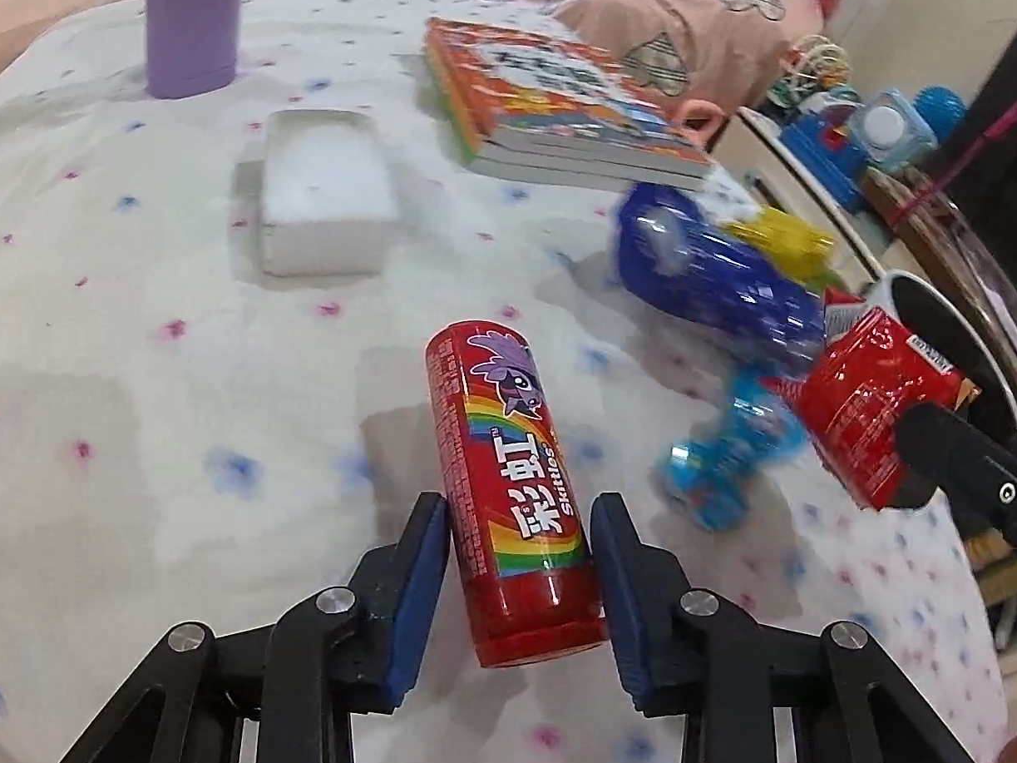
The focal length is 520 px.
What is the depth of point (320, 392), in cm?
15.5
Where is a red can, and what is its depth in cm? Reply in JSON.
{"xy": [524, 560], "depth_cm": 9.9}
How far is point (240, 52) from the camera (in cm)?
26.9
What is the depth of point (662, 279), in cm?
20.0
